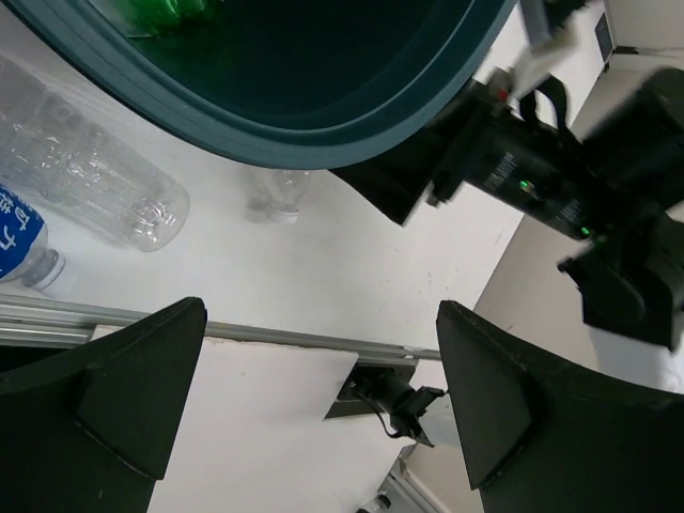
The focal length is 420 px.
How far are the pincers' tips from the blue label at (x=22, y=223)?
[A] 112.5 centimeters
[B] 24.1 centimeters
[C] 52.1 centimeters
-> [B]
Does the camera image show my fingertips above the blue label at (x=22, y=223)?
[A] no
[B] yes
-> [A]
